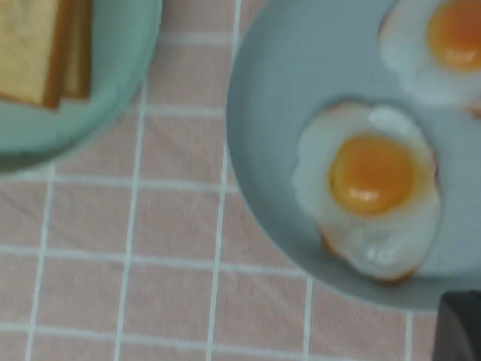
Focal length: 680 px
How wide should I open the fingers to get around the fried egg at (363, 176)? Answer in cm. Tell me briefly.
To grasp the fried egg at (363, 176), the gripper must open about 6.6 centimeters.
